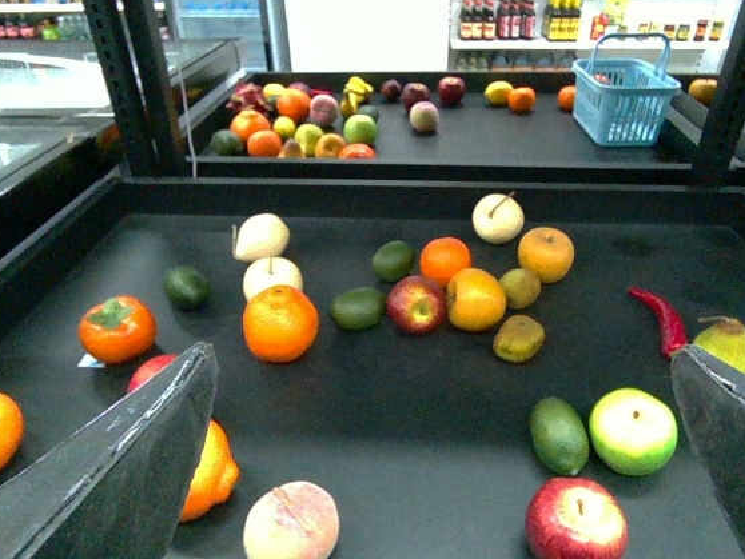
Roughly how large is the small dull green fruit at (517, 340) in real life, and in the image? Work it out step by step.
Real size ≈ 6.5 cm
Opposite edges: (505, 359), (532, 319)
Apparent size = √((532 − 505)² + (359 − 319)²) = 48 px
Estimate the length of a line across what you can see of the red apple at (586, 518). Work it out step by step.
Real size ≈ 8.3 cm
Opposite edges: (526, 518), (624, 518)
Apparent size = 624 − 526 = 98 px
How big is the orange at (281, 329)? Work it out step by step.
Real size ≈ 9.9 cm
Opposite edges: (281, 284), (281, 362)
Apparent size = 362 − 284 = 78 px
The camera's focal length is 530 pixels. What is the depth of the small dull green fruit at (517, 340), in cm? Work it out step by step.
Depth = focal length × real size ÷ apparent size = 530 × 6.5 ÷ 48 = 71.8 cm
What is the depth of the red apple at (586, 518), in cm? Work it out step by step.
Depth = focal length × real size ÷ apparent size = 530 × 8.3 ÷ 98 = 44.9 cm
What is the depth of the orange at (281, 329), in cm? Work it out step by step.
Depth = focal length × real size ÷ apparent size = 530 × 9.9 ÷ 78 = 67.3 cm
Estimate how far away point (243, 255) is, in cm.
88.5
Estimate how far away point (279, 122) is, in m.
1.399
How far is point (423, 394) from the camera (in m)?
0.652
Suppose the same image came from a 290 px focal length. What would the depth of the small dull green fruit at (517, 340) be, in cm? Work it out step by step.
Depth = focal length × real size ÷ apparent size = 290 × 6.5 ÷ 48 = 39.3 cm
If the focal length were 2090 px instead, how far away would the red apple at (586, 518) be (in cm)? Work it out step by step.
Depth = focal length × real size ÷ apparent size = 2090 × 8.3 ÷ 98 = 177.0 cm
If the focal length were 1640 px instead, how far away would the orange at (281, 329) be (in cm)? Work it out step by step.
Depth = focal length × real size ÷ apparent size = 1640 × 9.9 ÷ 78 = 208.2 cm
